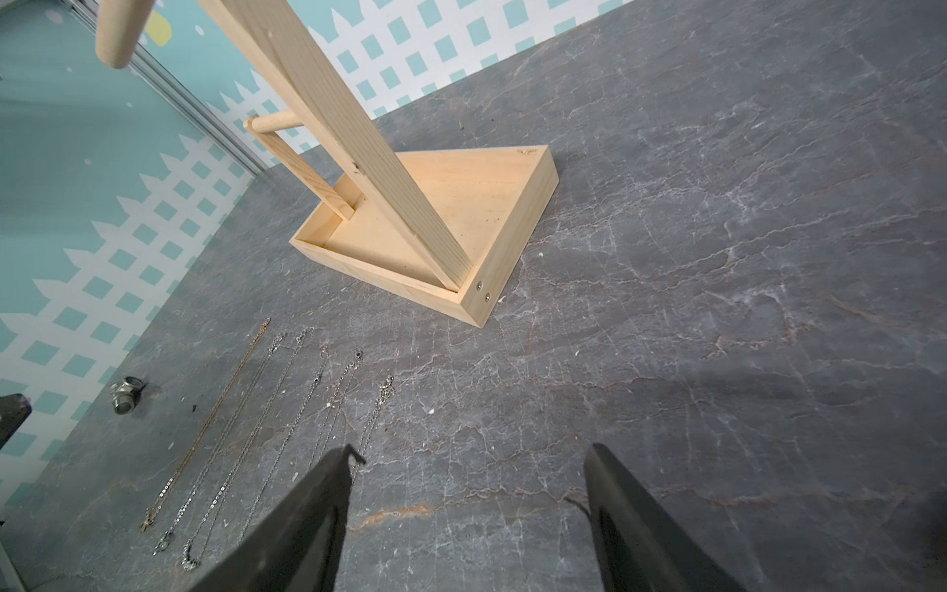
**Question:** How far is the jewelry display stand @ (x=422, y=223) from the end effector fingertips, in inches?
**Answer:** 5.5

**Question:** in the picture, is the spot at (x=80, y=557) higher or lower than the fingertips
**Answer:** lower

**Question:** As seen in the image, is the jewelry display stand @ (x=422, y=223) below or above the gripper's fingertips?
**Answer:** above

